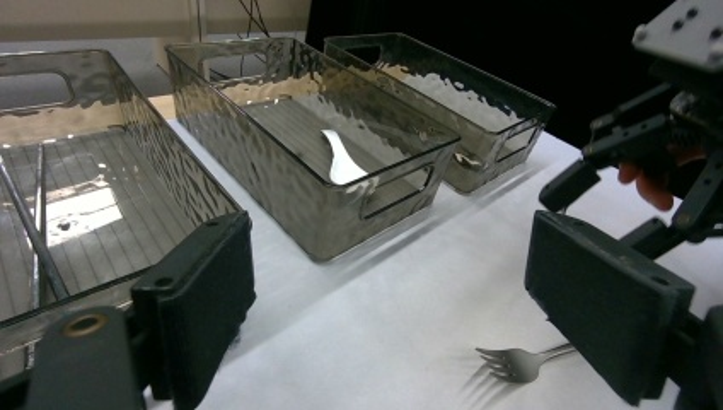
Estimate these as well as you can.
(1) In three-dimensional space, how far apart are pixel (362, 246) and pixel (331, 187)? [cm] Leave out the unit.
Solution: 8.6
(2) Please determine how far apart pixel (336, 48) and pixel (329, 193) are. [cm] Leave out the unit.
Solution: 28.9
(3) Give me the difference in range between pixel (316, 269) and pixel (331, 187), the first being farther. [cm] Leave out the unit.
Solution: 4.4
(4) How far off is pixel (362, 246) from whoever took this picture? [cm] Leave out the unit.
Solution: 30.5
(5) Give me the range from the camera to pixel (130, 200). [cm] Leave out the unit.
Solution: 29.0
